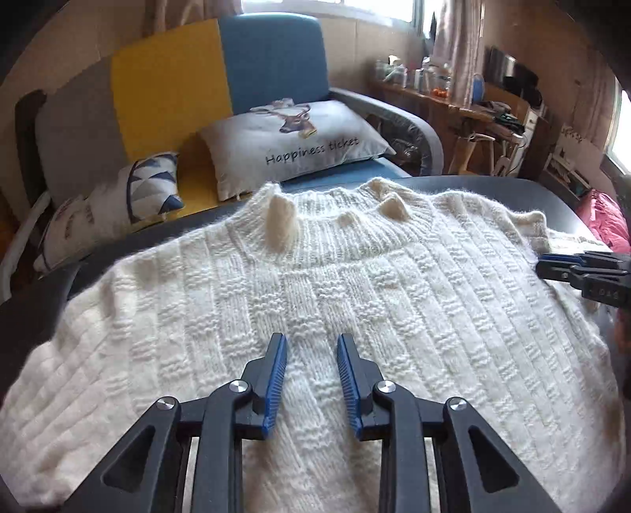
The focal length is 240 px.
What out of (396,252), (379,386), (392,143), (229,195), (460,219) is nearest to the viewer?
(379,386)

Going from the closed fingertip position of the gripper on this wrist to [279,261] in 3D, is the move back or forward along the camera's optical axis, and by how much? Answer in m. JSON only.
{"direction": "forward", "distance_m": 0.027}

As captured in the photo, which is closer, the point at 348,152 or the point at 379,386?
the point at 379,386

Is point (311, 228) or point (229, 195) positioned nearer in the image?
point (311, 228)

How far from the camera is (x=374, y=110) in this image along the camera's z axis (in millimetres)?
602

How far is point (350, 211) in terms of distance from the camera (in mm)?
184

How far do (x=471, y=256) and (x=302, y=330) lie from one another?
0.494 feet

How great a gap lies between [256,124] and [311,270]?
60.3cm

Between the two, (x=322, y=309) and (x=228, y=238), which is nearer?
(x=322, y=309)

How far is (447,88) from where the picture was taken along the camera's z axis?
82.3cm

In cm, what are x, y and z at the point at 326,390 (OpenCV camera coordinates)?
(0.8, 5.6, 11.0)

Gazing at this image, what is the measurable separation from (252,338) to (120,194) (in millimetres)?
571

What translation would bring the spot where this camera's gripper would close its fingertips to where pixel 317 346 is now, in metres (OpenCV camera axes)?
(0.004, 0.003, -0.006)

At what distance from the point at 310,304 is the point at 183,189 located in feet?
2.13

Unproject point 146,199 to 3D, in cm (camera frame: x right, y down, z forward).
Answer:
(-38.0, -17.8, 44.6)

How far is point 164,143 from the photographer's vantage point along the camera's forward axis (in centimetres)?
59.5

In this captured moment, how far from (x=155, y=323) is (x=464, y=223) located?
262mm

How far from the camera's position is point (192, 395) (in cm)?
10.3

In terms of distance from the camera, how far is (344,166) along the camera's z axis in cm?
66.1

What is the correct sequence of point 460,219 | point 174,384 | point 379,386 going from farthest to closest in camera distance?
point 460,219 → point 174,384 → point 379,386

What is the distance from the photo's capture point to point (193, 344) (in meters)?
0.12

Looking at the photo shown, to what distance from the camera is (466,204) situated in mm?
201

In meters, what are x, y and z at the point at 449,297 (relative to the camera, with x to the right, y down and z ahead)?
(0.094, 0.014, 0.145)

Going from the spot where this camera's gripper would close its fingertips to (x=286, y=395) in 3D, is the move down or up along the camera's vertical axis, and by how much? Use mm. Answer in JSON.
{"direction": "down", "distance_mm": 23}

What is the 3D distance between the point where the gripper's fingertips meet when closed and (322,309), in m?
0.02

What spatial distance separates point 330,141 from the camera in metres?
0.60

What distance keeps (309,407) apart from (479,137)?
1.31 m
